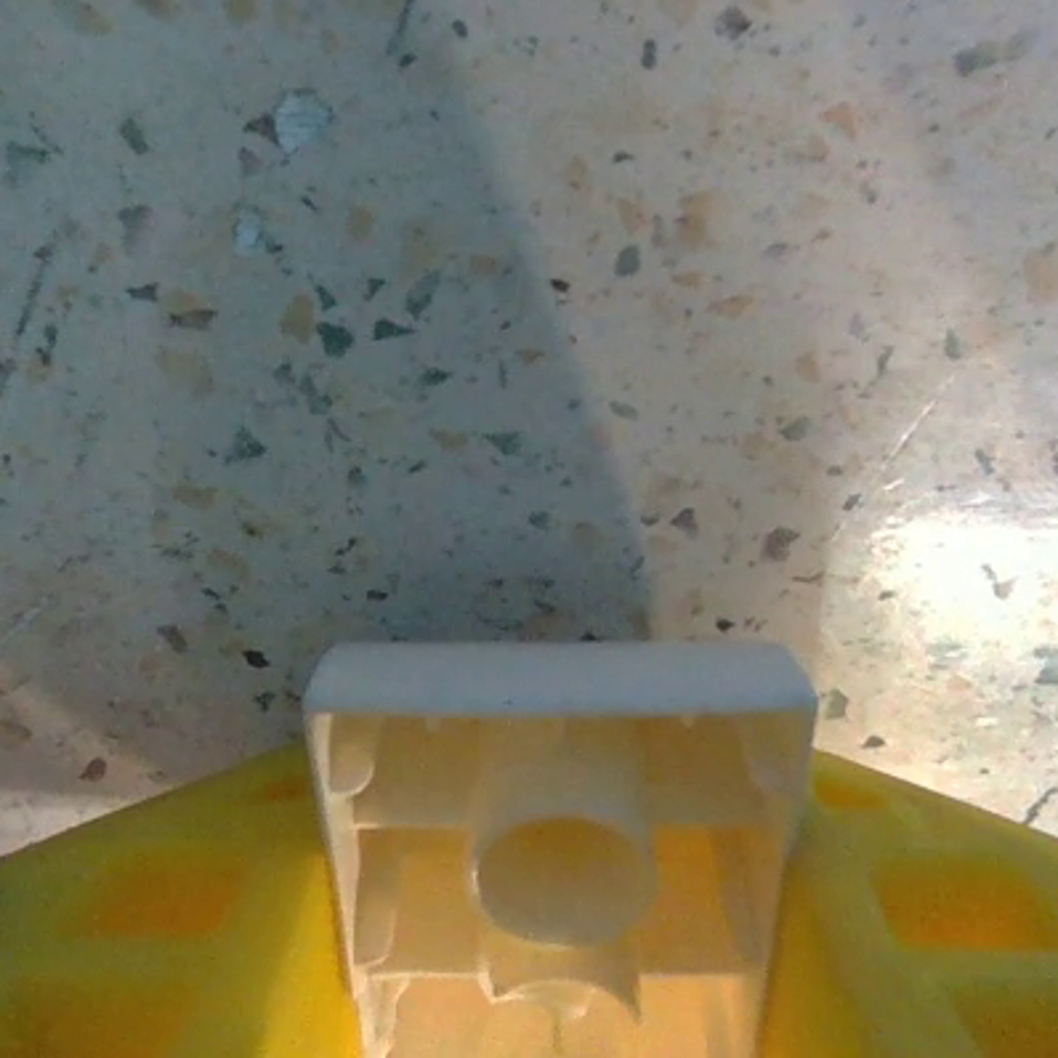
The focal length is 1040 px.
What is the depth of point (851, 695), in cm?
9.4
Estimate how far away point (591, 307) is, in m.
0.078
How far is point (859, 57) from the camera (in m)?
0.072
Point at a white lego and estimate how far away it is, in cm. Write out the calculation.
Pixel: (559, 825)
Endpoints: (328, 850), (788, 850)
Apparent size = 788 - 328 = 460 px
Actual size: about 3.2 cm
Depth = focal length * actual size / apparent size = 1040 * 3.2 / 460 = 7.2 cm
